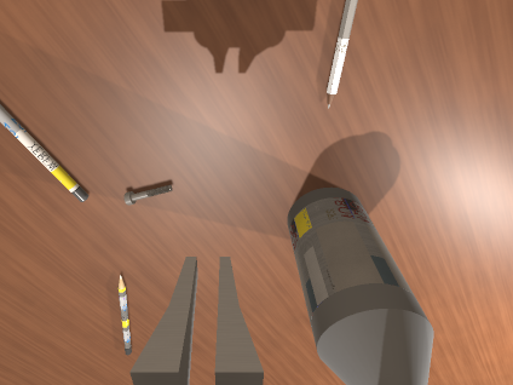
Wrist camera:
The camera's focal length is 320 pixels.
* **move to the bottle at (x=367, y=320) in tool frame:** Right by 8.7 cm, down by 5.0 cm, forward by 0.6 cm
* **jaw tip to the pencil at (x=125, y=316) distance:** 27.4 cm
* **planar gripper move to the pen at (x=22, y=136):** Left by 15.1 cm, up by 0.8 cm
